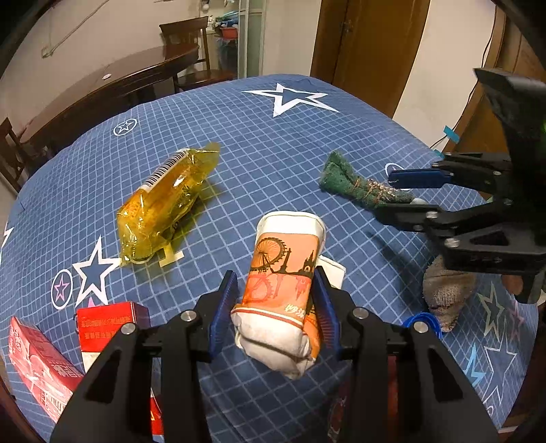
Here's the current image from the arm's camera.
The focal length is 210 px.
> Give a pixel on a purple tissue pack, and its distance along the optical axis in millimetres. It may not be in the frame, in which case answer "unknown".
unknown
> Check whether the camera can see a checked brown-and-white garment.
no
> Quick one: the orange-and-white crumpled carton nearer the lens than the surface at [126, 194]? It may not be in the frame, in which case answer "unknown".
yes
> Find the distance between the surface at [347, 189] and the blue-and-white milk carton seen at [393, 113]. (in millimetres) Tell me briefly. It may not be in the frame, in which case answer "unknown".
unknown
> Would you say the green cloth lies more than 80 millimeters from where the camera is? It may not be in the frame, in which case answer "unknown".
yes
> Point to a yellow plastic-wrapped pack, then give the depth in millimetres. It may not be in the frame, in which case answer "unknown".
[167, 204], 140 millimeters
